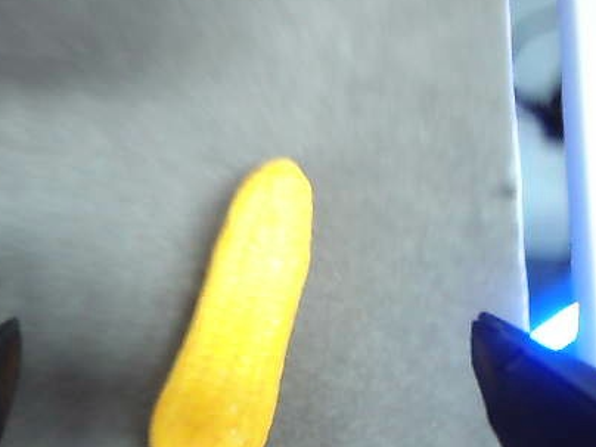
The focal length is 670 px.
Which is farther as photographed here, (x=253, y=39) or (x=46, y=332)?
(x=253, y=39)

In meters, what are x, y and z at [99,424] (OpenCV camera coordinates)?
(-0.082, 0.083, 0.276)

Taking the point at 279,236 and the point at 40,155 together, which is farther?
the point at 40,155

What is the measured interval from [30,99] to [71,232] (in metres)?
0.073

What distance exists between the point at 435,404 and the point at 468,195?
0.094 metres

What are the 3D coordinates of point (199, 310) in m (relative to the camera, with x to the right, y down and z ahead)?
(-0.039, 0.034, 0.263)

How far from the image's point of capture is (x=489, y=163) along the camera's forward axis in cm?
31.5

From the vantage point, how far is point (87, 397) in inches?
11.00

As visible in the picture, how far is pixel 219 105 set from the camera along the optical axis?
1.060 ft

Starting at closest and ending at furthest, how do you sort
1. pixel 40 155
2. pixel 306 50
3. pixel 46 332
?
pixel 46 332
pixel 40 155
pixel 306 50

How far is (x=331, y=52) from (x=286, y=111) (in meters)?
0.040

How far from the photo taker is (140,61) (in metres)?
0.329

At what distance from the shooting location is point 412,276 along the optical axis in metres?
0.298

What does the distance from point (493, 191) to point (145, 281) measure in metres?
0.162

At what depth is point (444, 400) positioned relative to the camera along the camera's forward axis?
0.281 metres

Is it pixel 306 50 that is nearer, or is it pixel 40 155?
pixel 40 155

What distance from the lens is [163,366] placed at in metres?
0.284

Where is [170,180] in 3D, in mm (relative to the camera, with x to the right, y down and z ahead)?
(-60, -20, 310)

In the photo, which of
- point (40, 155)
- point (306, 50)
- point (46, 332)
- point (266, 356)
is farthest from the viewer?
point (306, 50)

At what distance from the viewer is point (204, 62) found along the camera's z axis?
33.0 centimetres

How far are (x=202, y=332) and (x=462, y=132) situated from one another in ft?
0.511

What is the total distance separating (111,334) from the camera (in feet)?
0.944

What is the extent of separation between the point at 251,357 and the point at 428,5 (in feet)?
0.668
